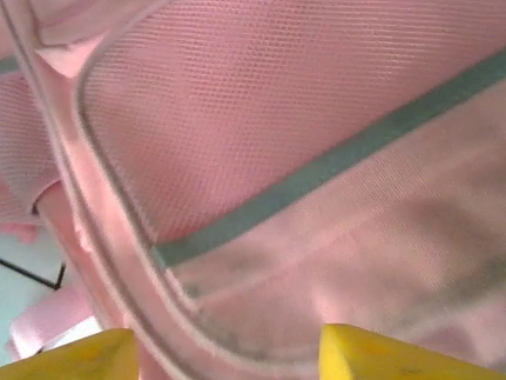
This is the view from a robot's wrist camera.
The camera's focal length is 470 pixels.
1. Quick check: is the bag at <282, 115> more than 50 mm off the gripper's aim line? Reply YES or NO.
NO
2. Would a person carrying the pink strap at <63, 310> over to the bag at <282, 115> have to move it toward the right or the left side of the photo?
right
3. Determine whether a 100 mm forward translation of the gripper leaves the fingertips short of the point level with the bag at <282, 115>. Reply YES or NO.
NO
4. which way does the bag at <282, 115> move in the image to get to the pink strap at <63, 310>, up or down?
down
5. Would a robot that picked up the pink strap at <63, 310> and carried it to the bag at <282, 115> need to move it farther from the camera or closer to the camera?
closer
